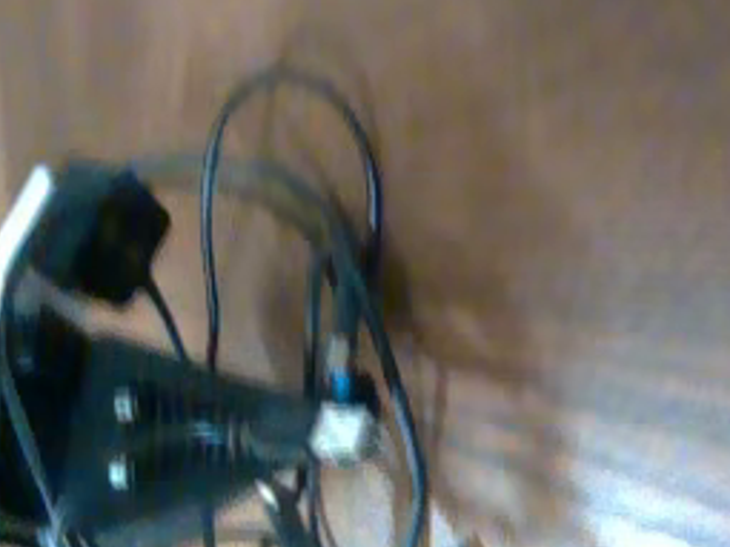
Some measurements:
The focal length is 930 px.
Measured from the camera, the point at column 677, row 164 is 6.5 in away.
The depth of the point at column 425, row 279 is 9.7 in.
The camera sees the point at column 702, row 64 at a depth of 6.3 in.
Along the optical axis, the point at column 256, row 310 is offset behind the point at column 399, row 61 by 4.3 in.
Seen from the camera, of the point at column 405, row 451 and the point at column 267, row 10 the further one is the point at column 267, row 10.
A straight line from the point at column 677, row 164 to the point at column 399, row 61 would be 4.0 in long.
